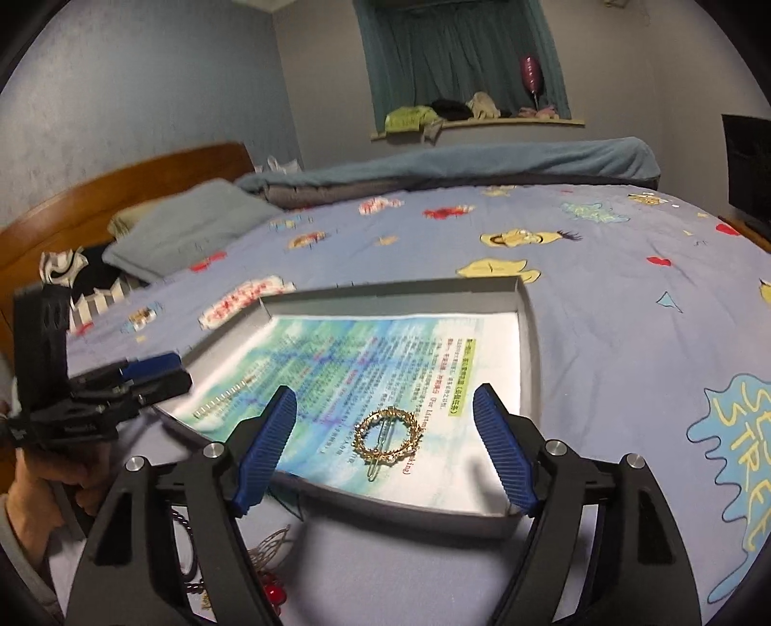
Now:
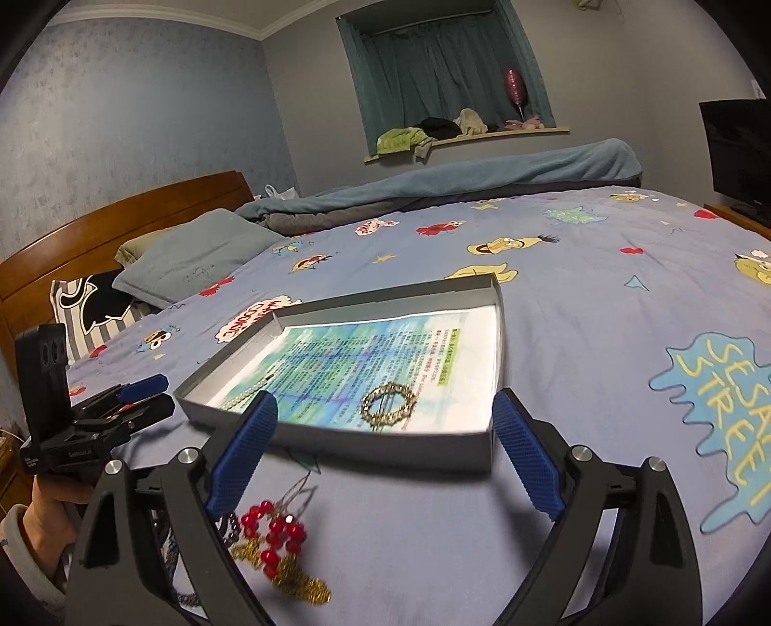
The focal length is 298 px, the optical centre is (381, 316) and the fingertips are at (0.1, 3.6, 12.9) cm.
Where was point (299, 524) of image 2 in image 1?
[277, 584]
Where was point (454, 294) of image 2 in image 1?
[471, 296]
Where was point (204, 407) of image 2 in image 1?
[167, 416]
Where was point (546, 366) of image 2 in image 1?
[580, 398]
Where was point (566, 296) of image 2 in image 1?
[596, 309]
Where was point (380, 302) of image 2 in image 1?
[384, 297]
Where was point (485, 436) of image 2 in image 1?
[510, 518]
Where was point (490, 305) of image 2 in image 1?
[511, 312]
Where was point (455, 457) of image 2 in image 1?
[468, 527]
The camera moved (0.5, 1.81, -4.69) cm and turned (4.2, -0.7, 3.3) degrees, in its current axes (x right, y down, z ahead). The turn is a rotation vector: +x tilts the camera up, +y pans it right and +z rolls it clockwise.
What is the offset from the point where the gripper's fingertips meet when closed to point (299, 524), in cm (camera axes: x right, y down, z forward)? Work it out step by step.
In image 1: (277, 584)
Lens distortion: too large to triangulate
Depth ≈ 12.1 cm
Right of the camera ≈ -4.3 cm
Down from the camera ≈ 10.8 cm
From the fingertips = (right, down, depth) - fingertips = (-4.3, 10.8, 12.1) - (0.1, 3.6, 12.9) = (-4.4, 7.2, -0.8) cm
Would the fingertips close on that exact spot? no
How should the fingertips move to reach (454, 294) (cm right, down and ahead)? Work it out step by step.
In image 1: (471, 296)
Lens distortion: small
With the camera's turn undone = (471, 296) rotated by (-4.2, 0.7, -3.3) degrees = (474, 313)
Parallax in x = 474 - 454 = 20 px
Pixels from centre = 474 - 381 = 93 px
Depth = (focal length · move right - pixels from centre · move ahead) / parallax = (298 · 0.5 - 93 · (-4.69)) / 20 = (149 - (-436.17)) / 20 = 585.17 / 20 = 29.3 cm
Right of the camera ≈ 7.3 cm
Down from the camera ≈ -2.1 cm
From the fingertips = (right, down, depth) - fingertips = (7.3, -2.1, 29.3) - (0.1, 3.6, 12.9) = (7.2, -5.7, 16.4) cm
Would the fingertips close on that exact spot? no
